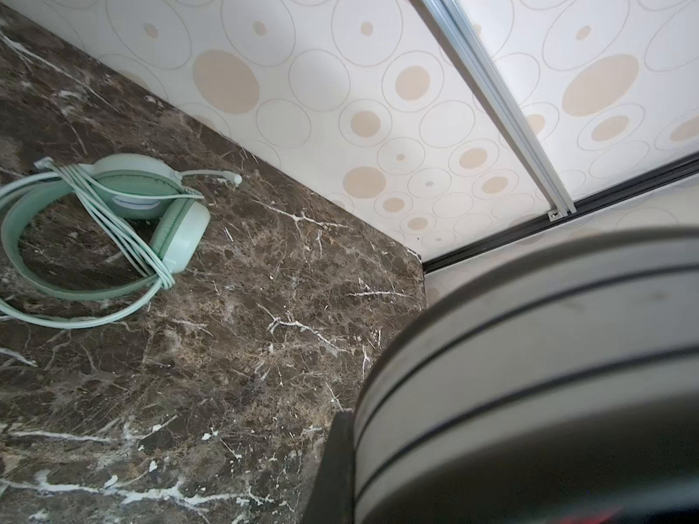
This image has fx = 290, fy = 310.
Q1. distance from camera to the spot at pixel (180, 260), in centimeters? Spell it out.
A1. thirty-nine centimetres

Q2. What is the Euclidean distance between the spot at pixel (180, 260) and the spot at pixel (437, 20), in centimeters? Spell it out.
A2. forty-five centimetres

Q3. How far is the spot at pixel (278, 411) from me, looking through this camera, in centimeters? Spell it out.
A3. forty-nine centimetres

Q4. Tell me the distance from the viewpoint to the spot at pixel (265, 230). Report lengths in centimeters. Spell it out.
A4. fifty-nine centimetres

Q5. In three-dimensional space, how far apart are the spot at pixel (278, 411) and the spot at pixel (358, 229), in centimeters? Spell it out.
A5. forty-six centimetres

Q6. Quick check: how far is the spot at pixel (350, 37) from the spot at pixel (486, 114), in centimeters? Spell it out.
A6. twenty-eight centimetres

